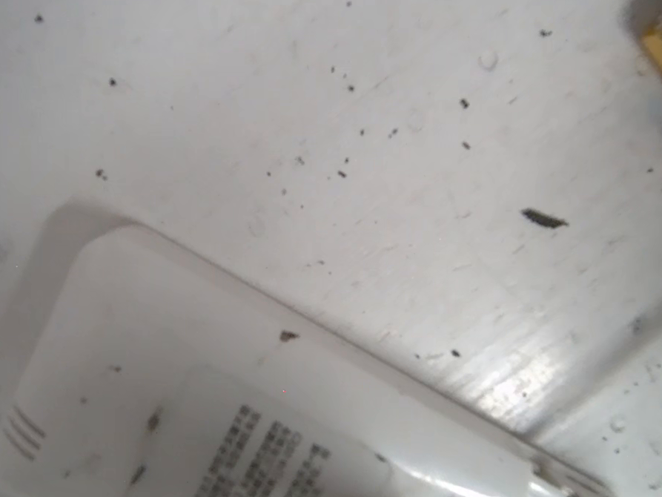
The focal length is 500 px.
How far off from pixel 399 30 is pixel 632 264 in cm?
6.6

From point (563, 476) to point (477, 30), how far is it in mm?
86

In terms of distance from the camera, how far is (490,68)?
0.10m

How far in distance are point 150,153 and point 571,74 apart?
8.2cm

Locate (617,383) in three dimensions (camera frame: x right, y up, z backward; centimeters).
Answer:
(6.2, -2.8, -11.4)

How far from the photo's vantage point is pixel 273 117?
0.316ft

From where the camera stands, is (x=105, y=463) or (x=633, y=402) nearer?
(x=105, y=463)

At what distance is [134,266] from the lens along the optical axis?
0.09 meters

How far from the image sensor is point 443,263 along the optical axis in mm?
104

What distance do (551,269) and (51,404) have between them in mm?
100

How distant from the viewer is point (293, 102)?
9.6 cm

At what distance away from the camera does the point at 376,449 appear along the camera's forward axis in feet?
0.30

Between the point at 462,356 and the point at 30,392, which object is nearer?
the point at 30,392

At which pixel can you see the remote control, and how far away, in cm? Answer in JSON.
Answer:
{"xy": [196, 426], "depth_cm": 8.7}

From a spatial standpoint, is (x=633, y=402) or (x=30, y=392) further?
(x=633, y=402)

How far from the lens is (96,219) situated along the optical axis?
95 mm

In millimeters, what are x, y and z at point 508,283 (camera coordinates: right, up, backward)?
(36, -7, -107)

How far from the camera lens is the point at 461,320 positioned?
0.11 m
